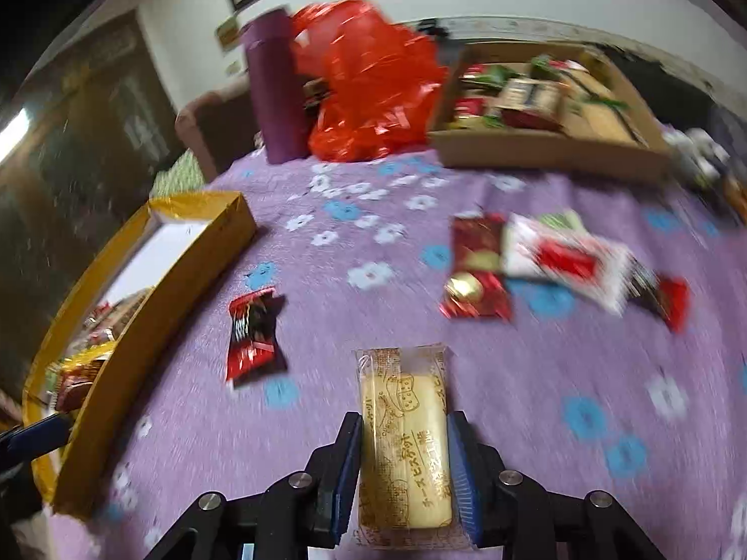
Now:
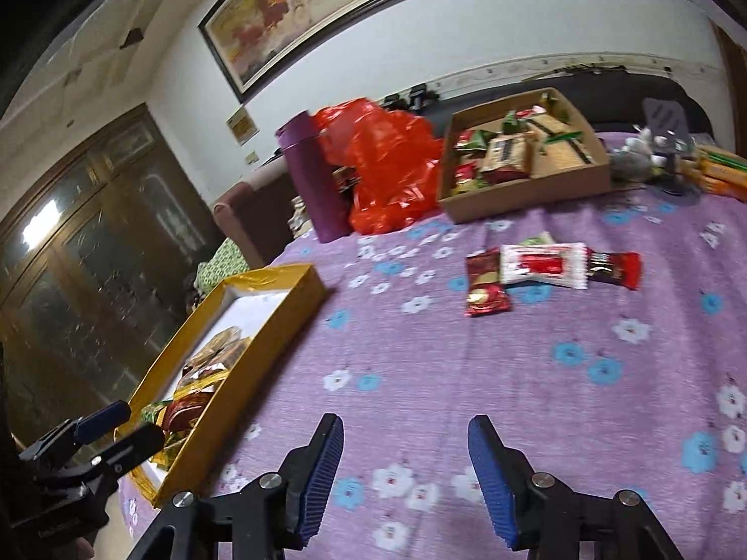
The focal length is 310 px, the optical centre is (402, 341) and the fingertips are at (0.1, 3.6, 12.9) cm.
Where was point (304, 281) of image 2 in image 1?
[225, 216]
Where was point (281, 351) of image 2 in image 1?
[187, 310]
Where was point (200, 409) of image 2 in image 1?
[88, 387]
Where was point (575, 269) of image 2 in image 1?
[609, 279]
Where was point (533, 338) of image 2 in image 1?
[538, 379]
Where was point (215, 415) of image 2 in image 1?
[102, 398]
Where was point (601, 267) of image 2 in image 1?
[642, 286]
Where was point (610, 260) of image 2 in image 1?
[653, 278]
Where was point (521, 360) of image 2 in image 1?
[516, 414]
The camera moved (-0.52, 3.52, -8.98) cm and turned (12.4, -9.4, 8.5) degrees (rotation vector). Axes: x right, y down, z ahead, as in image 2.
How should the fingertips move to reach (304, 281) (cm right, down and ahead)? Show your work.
Match in image 1: (225, 216)
Lens distortion: too large to triangulate
Depth ≈ 33.0 cm
Right of the camera ≈ -11.0 cm
Down from the camera ≈ -6.8 cm
Offset = (right, down, depth) − fingertips = (-11.0, -6.8, 33.0) − (0.1, 3.6, 12.9) = (-11.1, -10.4, 20.1) cm
Would the fingertips close on that exact spot? no
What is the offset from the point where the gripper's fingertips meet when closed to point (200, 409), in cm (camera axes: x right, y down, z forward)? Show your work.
Match in image 1: (88, 387)
Lens distortion: too large to triangulate
Depth ≈ 25.8 cm
Right of the camera ≈ -20.3 cm
Down from the camera ≈ 6.9 cm
Offset = (right, down, depth) − fingertips = (-20.3, 6.9, 25.8) − (0.1, 3.6, 12.9) = (-20.4, 3.3, 12.9) cm
Would the fingertips close on that exact spot? no
